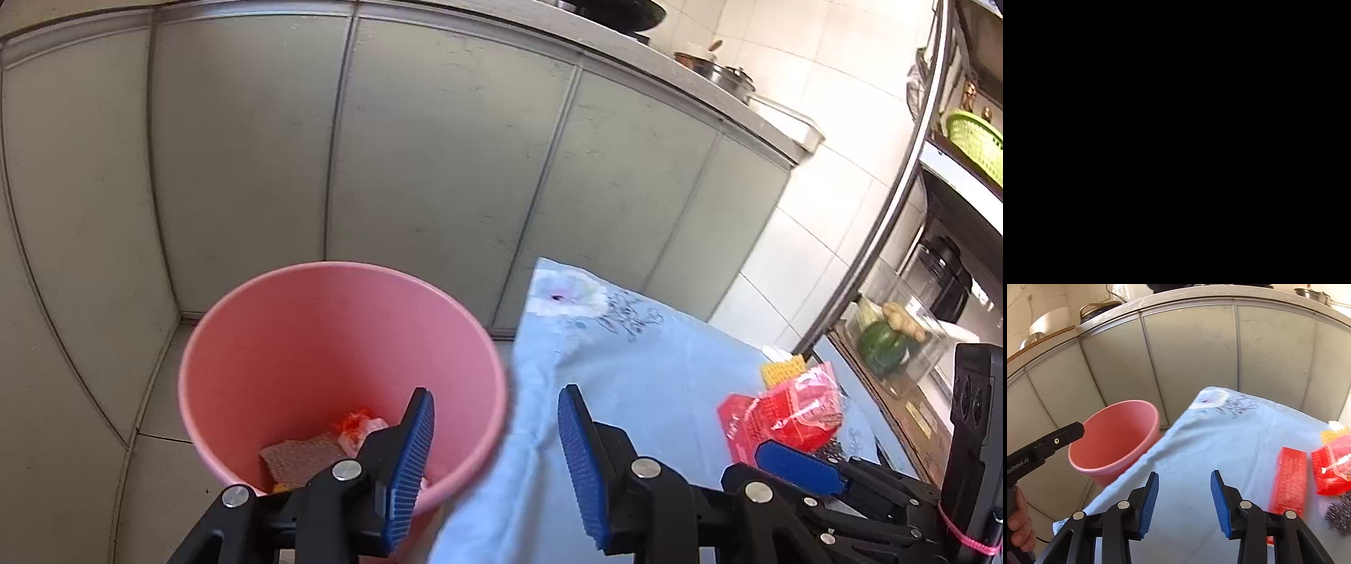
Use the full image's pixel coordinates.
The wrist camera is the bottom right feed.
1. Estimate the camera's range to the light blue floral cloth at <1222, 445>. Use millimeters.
245 mm
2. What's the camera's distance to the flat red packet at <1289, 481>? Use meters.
0.149 m
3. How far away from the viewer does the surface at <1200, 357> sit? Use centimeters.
65.6 cm
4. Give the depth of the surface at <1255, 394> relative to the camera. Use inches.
28.2 in
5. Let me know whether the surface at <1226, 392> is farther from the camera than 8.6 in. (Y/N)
Y
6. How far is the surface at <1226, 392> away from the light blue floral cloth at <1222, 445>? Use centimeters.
13.8 cm
